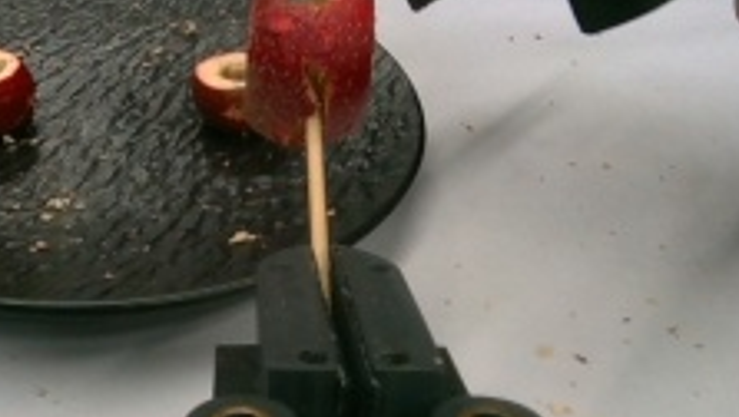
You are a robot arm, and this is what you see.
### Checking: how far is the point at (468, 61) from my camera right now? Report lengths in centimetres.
33.8 cm

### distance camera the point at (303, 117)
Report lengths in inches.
4.1 in

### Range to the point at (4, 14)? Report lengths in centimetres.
26.8 cm

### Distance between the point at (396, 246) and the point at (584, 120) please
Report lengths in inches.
4.9 in

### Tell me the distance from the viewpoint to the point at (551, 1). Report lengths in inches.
16.0 in

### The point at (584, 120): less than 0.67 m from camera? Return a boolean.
true

